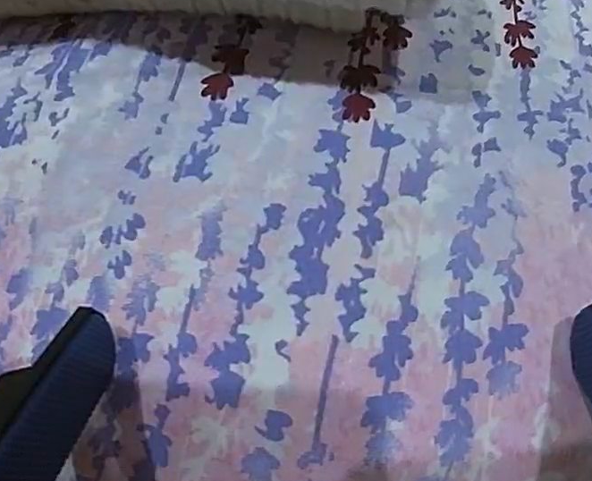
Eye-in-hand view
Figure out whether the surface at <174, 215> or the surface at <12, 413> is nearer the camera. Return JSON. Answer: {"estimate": "surface at <12, 413>"}
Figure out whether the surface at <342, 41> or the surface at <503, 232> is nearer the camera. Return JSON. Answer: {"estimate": "surface at <503, 232>"}
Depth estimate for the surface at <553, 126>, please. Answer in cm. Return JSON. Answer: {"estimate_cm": 12.5}
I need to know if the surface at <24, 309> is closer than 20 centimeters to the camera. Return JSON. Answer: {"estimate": true}
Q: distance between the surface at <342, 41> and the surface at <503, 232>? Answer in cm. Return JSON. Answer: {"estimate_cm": 6.7}
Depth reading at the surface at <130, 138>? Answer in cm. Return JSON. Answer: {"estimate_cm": 13.2}
